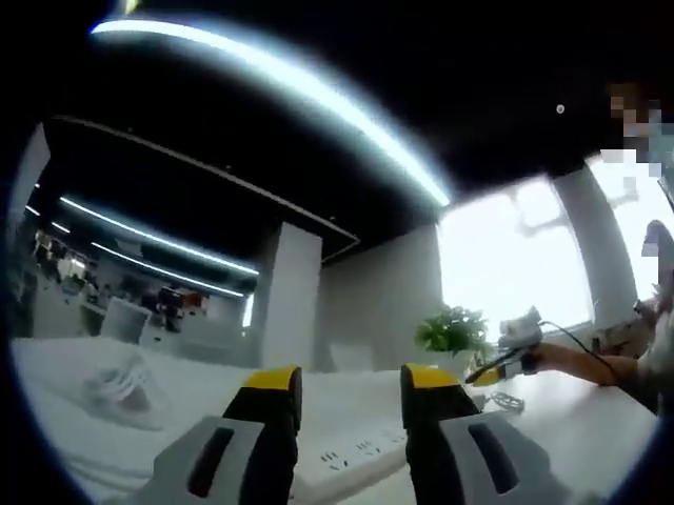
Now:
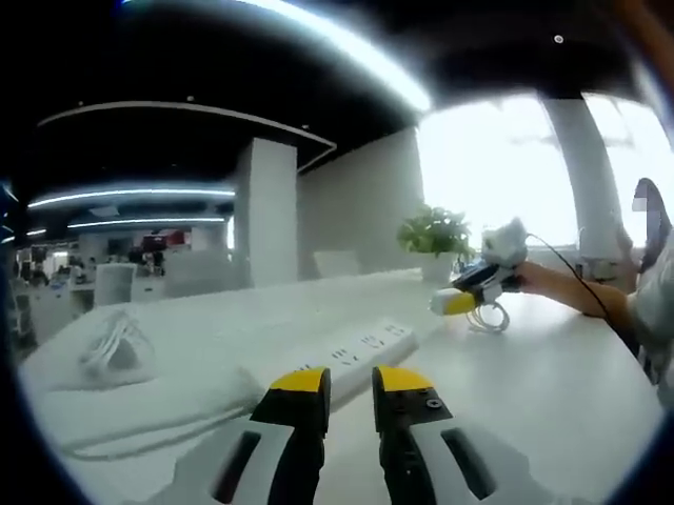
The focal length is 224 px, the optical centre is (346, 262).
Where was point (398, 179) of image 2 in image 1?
[418, 276]
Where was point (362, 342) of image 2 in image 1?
[383, 436]
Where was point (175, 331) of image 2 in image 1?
[189, 395]
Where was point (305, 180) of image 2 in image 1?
[329, 271]
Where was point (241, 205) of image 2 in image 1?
[263, 285]
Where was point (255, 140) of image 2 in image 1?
[284, 225]
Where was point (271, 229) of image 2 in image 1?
[288, 315]
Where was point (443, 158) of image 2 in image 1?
[462, 254]
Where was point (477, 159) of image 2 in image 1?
[494, 252]
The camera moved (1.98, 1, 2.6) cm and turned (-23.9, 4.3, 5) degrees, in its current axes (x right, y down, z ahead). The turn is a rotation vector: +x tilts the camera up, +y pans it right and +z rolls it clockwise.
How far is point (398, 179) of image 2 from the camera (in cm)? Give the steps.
Match in image 1: (418, 276)
Lens distortion: too large to triangulate
Depth ≈ 251.4 cm
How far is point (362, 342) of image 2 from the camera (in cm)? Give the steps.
Match in image 1: (383, 436)
Lens distortion: too large to triangulate
Depth ≈ 23.2 cm
